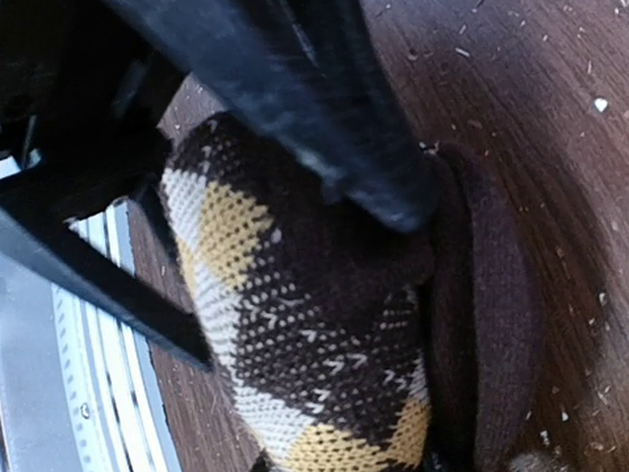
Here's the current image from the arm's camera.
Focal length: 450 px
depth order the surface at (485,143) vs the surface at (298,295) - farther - The surface at (485,143)
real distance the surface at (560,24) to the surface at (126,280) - 12.0 cm
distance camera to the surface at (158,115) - 13.1 cm
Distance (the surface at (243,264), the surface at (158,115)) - 8.5 cm
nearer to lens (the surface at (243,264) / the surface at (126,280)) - The surface at (243,264)
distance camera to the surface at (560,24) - 8.5 cm
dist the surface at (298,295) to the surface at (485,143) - 6.1 cm
